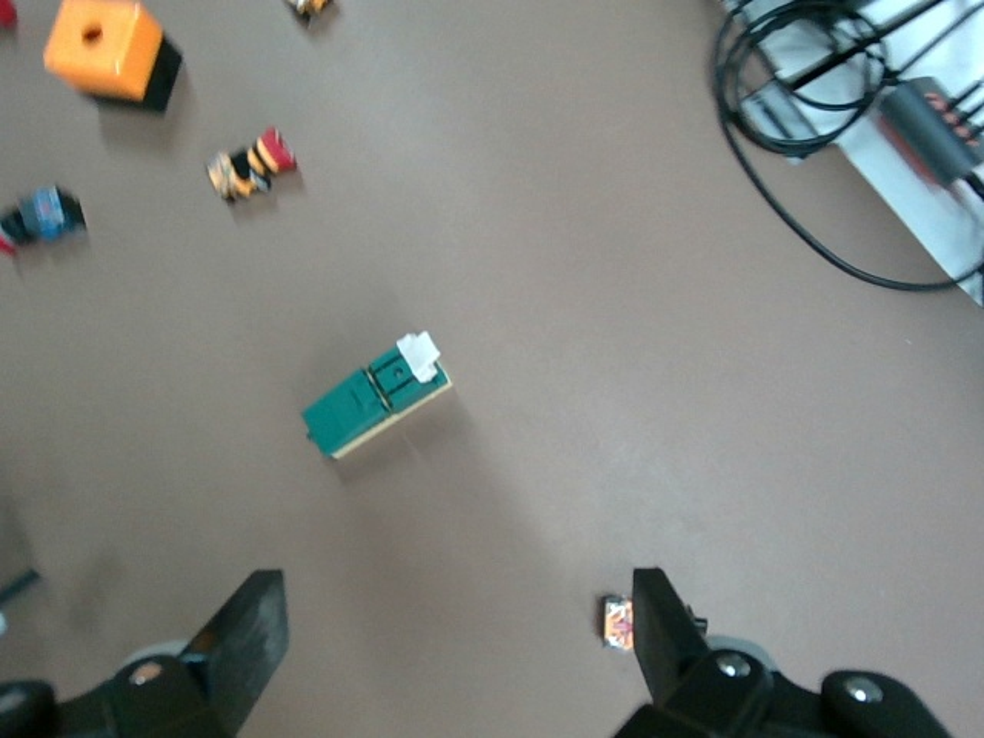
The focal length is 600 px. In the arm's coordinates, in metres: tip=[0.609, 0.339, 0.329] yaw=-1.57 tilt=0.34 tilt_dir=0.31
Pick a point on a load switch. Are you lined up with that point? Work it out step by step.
Load switch: pixel (377, 403)
Going straight down, the gripper lands at: (524, 526)
Error right in the image ≈ -0.115 m
Error up in the image ≈ 0.100 m
Image right, in the arm's axes = (cos(yaw), sin(yaw)) = (cos(-1.57), sin(-1.57)) = (0.001, -1.000)
Image up, in the arm's axes = (-sin(yaw), cos(yaw)) = (1.000, 0.001)
Move = error right × image right + error up × image up = -0.115 × (0.001, -1.000) + 0.100 × (1.000, 0.001) = (0.100, 0.115) m
Goal = tip + move = (0.609, 0.339) + (0.100, 0.115) = (0.709, 0.454) m
Length of the move = √(0.100² + 0.115²) = 0.152 m
Lined up (within 0.02 m)? 0.152 ≥ 0.02, so no
